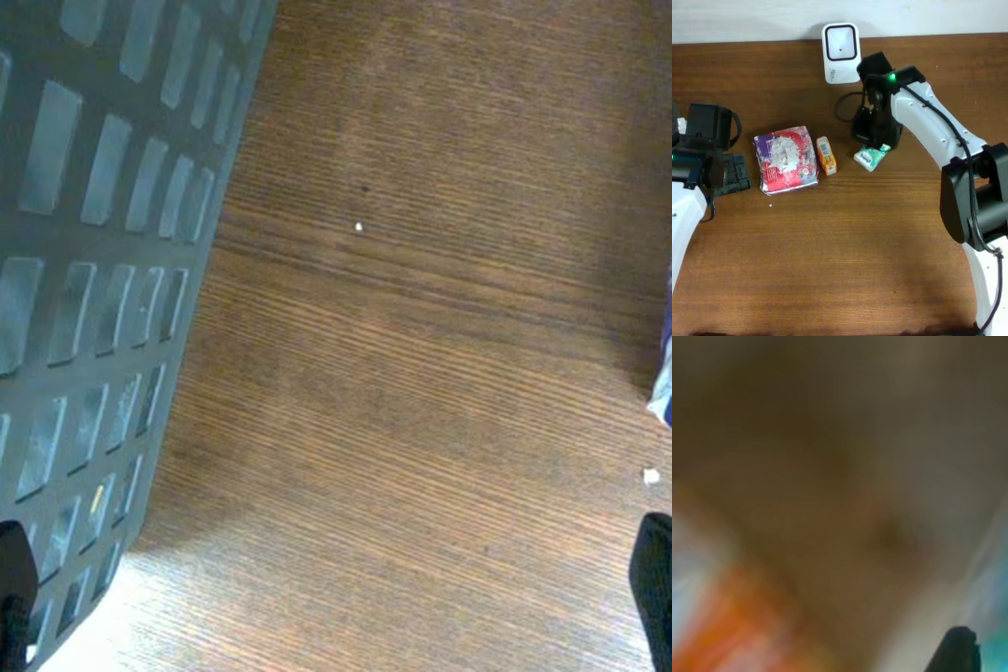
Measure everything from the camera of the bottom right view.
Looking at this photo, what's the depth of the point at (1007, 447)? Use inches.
Approximately 4.6 inches.
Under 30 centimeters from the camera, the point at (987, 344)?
Yes
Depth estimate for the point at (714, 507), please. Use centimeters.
16.0 centimeters from the camera.
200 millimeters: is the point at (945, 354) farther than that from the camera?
No
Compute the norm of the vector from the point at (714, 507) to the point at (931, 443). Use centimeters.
Looks like 5.9 centimeters.
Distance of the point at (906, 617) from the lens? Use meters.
The point at (906, 617) sits about 0.154 meters away.
